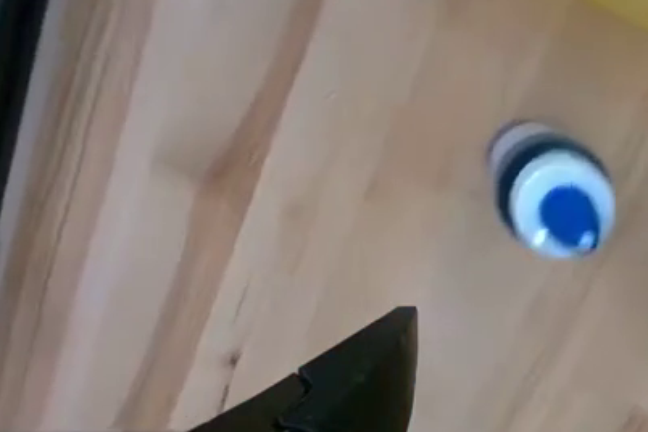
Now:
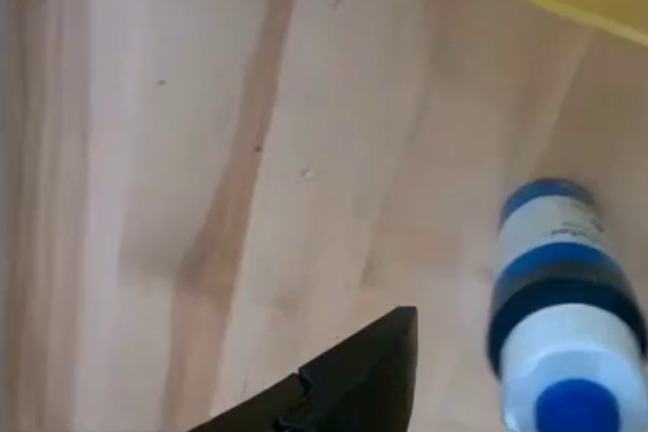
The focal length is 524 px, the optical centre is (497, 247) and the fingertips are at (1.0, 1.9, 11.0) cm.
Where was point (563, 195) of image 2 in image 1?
[542, 135]
